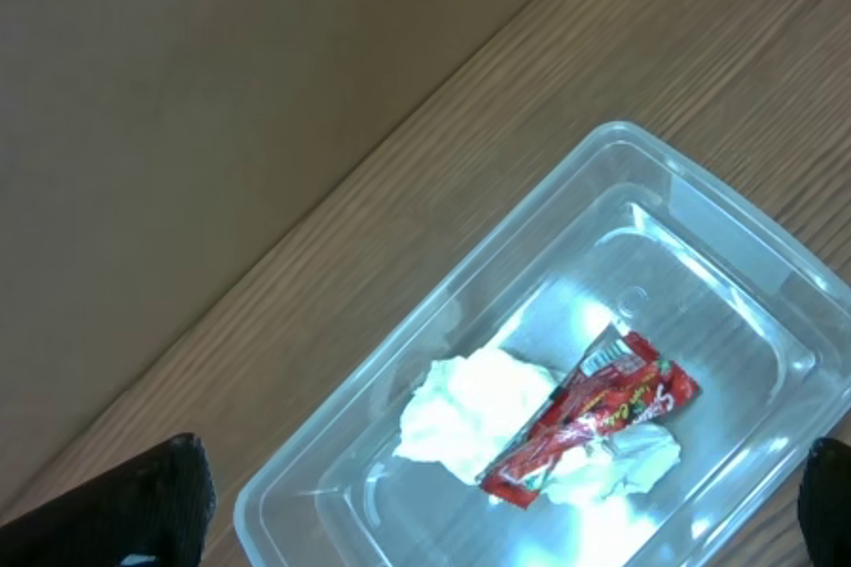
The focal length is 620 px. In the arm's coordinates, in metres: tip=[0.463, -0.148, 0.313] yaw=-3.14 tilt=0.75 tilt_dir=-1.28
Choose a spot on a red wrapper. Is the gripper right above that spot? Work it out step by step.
Red wrapper: at (624, 387)
Spot straight below the gripper: (629, 436)
Gap right in the picture: about -0.001 m
Gap up in the picture: about 0.027 m
Picture right, in the arm's axes = (cos(yaw), sin(yaw)) = (cos(-3.14), sin(-3.14)) = (-1.000, -0.002)
Picture up, in the arm's axes = (-sin(yaw), cos(yaw)) = (0.002, -1.000)
Move = gap right * picture right + gap up * picture up = -0.001 * (-1.000, -0.002) + 0.027 * (0.002, -1.000) = (0.001, -0.027) m
Target = tip + move = (0.463, -0.148) + (0.001, -0.027) = (0.464, -0.175) m
Length of the move = sqrt(0.001^2 + (-0.027)^2) = 0.027 m
Lined up (within 0.02 m)? 0.027 >= 0.02, so no
